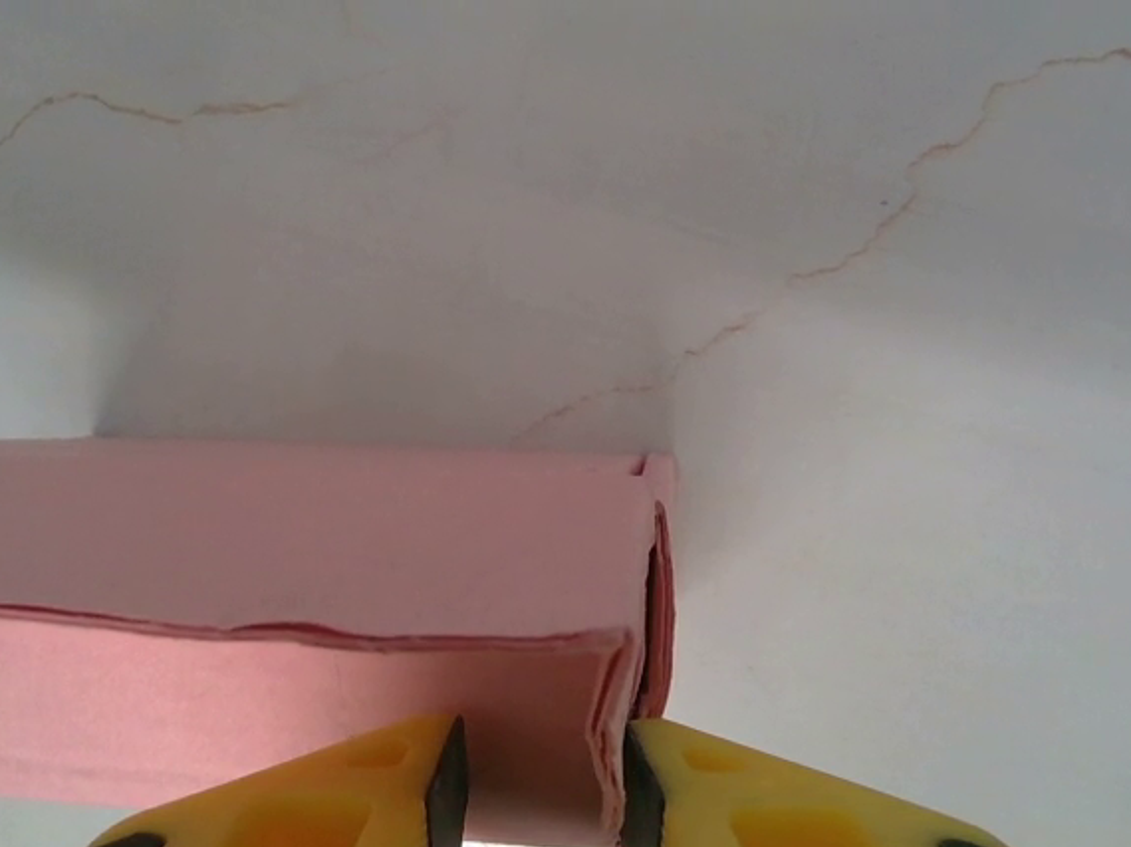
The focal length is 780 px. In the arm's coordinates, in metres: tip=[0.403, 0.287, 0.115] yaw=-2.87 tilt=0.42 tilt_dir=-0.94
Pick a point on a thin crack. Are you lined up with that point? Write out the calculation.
Thin crack: at (1122, 54)
Where the gripper would land: (549, 741)
Gap right in the image ≈ 0.107 m
Gap up in the image ≈ 0.117 m
Image right, in the arm's axes = (cos(yaw), sin(yaw)) = (cos(-2.87), sin(-2.87)) = (-0.963, -0.268)
Image up, in the arm's axes = (-sin(yaw), cos(yaw)) = (0.268, -0.963)
Move = gap right × image right + gap up × image up = 0.107 × (-0.963, -0.268) + 0.117 × (0.268, -0.963) = (-0.072, -0.141) m
Target = tip + move = (0.403, 0.287) + (-0.072, -0.141) = (0.331, 0.146) m
Length of the move = √((-0.072)² + (-0.141)²) = 0.158 m
Lined up (within 0.02 m)? 0.158 ≥ 0.02, so no
